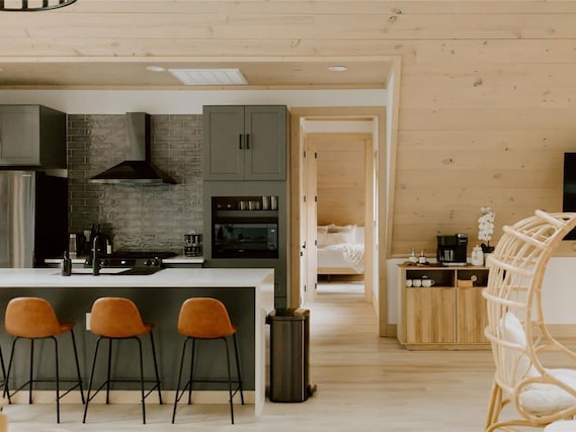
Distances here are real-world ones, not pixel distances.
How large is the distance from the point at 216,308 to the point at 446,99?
2.74 metres

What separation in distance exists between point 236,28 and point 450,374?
3252mm

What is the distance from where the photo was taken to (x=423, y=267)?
5.88m

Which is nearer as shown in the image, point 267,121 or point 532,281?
point 532,281

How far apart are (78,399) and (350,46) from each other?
333 centimetres

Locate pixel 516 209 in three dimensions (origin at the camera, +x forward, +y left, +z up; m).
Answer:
(6.00, -2.25, 0.06)

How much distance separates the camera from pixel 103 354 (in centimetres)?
440

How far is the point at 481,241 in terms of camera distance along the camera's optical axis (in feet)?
20.4

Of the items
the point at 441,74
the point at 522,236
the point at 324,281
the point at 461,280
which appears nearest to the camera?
the point at 522,236

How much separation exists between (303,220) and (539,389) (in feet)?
17.7

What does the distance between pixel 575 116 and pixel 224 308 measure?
11.6 feet

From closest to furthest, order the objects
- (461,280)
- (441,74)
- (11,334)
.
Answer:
(11,334), (441,74), (461,280)

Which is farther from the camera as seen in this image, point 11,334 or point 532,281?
point 11,334

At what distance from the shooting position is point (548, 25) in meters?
4.61

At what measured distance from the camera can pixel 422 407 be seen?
423cm

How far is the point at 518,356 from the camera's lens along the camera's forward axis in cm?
245

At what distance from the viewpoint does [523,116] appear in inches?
209

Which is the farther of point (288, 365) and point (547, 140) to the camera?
point (547, 140)

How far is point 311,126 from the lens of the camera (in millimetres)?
8324

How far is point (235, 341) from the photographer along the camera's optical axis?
4226 mm

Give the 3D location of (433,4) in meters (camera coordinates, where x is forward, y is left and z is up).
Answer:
(4.39, -1.05, 1.52)

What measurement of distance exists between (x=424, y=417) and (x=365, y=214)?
14.9 ft

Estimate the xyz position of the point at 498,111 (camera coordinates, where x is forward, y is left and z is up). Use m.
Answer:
(5.26, -1.82, 0.90)
